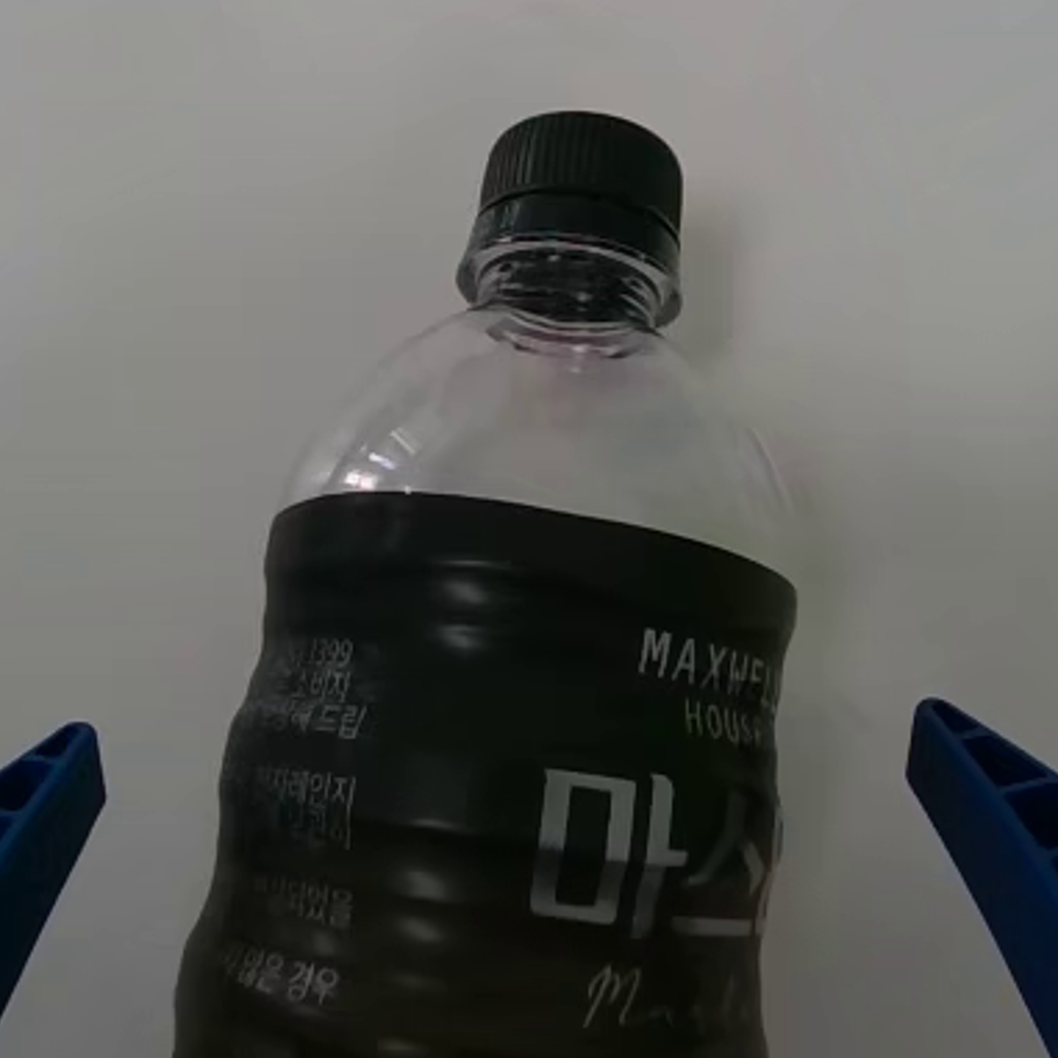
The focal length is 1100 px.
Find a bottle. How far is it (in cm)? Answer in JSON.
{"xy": [498, 792], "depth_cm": 10.5}
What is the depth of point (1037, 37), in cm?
20.2
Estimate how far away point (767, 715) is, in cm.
12.6
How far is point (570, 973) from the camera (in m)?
0.102
